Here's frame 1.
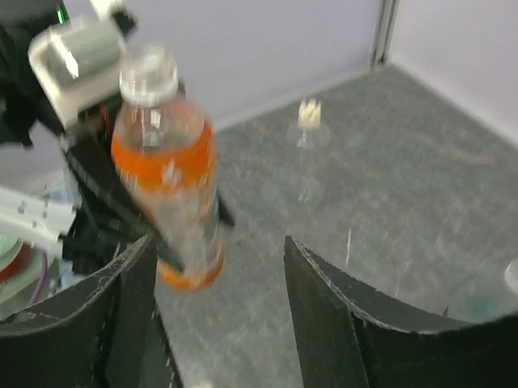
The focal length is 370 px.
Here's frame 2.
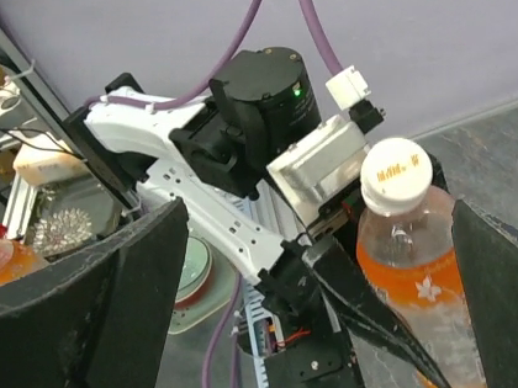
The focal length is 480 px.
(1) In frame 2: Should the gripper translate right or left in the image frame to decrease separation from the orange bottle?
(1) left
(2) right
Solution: (2)
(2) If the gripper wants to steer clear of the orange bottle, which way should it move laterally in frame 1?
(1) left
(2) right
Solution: (2)
